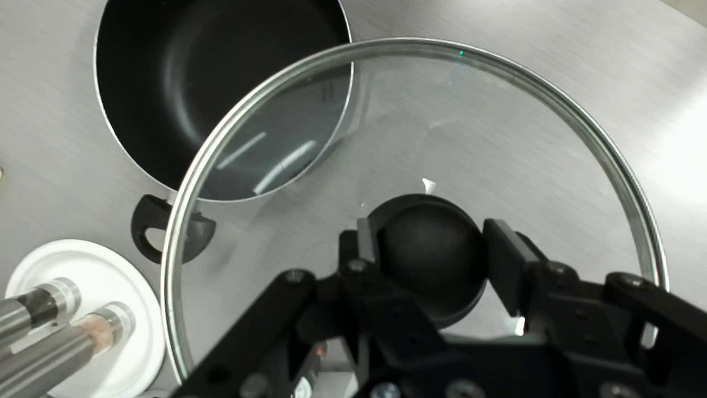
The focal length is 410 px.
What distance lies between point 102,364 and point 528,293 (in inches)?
24.00

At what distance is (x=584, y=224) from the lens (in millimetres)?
437

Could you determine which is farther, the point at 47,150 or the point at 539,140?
the point at 47,150

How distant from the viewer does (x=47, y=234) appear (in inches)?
21.28

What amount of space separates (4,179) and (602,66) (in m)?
0.733

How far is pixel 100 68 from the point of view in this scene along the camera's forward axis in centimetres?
38.7

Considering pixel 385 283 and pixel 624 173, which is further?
pixel 624 173

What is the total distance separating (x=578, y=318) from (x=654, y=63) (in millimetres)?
430

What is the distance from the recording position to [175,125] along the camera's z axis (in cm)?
46.8

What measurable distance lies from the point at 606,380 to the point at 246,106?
0.191 m

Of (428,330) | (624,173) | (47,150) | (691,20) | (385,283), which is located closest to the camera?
(428,330)

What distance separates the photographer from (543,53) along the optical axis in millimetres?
420

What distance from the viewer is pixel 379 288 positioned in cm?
11.4

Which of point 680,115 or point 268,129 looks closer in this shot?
point 268,129

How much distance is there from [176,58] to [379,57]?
0.331 metres

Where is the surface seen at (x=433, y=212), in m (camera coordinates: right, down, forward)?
(0.032, 0.005, 0.163)

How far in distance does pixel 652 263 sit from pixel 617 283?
10.8 centimetres

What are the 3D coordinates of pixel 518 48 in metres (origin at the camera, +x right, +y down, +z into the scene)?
(0.170, -0.158, 0.422)

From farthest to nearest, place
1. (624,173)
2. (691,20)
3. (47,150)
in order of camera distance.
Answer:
(47,150) → (691,20) → (624,173)

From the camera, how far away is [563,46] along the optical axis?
416 mm

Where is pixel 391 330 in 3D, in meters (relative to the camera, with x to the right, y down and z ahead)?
(0.008, 0.030, 0.093)

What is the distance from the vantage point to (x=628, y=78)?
413 mm

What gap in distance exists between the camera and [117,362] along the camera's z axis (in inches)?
21.39
